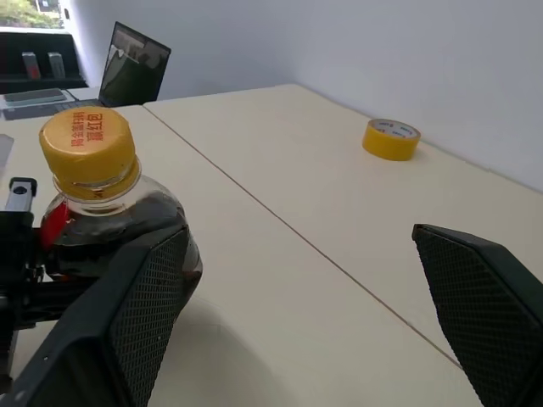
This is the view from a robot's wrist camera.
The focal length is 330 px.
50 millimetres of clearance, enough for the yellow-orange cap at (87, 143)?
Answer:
yes
